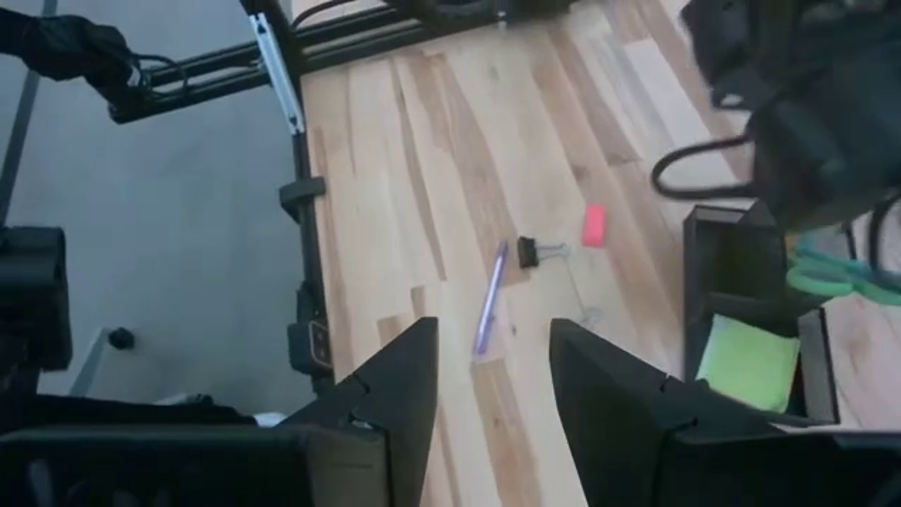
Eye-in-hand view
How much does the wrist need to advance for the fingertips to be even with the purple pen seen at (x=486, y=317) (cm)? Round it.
34
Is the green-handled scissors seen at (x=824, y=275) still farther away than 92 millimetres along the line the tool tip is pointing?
yes
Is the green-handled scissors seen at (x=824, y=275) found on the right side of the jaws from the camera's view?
yes
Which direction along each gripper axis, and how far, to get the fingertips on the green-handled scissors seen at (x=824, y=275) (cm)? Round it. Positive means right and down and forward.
(26, 7, 21)
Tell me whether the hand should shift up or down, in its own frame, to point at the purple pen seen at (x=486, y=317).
down
